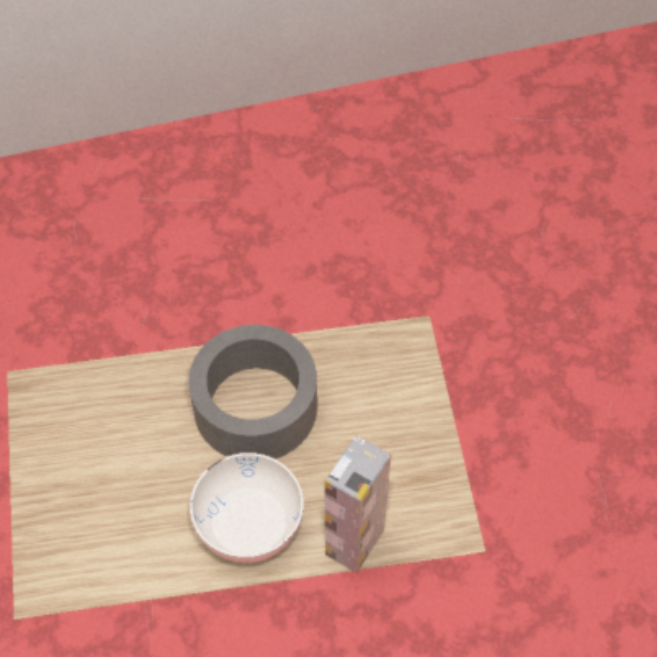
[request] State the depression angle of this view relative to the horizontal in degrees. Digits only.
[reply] 57
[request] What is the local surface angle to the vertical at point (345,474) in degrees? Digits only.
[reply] 90
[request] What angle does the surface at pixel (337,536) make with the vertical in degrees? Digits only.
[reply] 0
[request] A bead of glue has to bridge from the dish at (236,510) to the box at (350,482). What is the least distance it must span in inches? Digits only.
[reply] 0.9
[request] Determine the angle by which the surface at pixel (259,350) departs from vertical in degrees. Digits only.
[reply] 0
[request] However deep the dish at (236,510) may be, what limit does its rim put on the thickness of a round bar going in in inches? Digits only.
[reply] 3.3
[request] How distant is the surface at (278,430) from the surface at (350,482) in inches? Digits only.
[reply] 5.4
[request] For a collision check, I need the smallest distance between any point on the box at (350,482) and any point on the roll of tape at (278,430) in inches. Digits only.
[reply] 2.9
